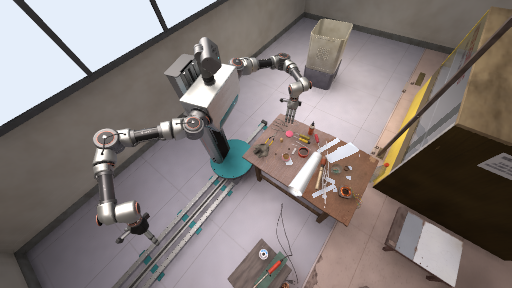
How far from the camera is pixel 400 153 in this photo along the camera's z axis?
1596 millimetres

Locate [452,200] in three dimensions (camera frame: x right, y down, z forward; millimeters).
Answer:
(1419, 408, 1350)

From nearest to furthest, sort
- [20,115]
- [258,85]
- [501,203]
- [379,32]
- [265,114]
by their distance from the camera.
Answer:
[501,203], [20,115], [265,114], [258,85], [379,32]

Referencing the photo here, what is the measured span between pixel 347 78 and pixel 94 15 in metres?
2.80

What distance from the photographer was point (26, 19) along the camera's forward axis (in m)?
1.11

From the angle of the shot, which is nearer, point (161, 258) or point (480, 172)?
point (480, 172)

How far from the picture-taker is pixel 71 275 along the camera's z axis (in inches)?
63.58

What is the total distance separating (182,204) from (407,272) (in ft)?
6.57

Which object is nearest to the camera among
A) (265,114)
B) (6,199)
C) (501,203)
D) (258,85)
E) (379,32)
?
(501,203)

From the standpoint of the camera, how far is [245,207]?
1812 mm

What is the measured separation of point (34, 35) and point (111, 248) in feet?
5.64

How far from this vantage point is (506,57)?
4.000 ft

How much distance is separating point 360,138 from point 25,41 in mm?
2841

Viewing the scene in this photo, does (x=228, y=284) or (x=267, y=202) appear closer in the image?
(x=228, y=284)

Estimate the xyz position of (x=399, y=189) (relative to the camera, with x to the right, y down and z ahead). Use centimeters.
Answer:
(123.6, 39.2, 160.9)

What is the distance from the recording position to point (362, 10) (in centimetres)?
305.8

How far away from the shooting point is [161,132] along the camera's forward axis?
91.0 cm

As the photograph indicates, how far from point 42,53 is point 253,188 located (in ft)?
6.10

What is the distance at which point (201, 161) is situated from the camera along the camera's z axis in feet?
6.96

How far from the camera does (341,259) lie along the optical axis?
1.53 meters

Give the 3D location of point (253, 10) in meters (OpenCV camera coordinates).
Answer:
(-0.034, -1.821, 2.549)

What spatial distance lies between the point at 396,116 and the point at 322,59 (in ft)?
3.70

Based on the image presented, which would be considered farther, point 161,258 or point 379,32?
point 379,32
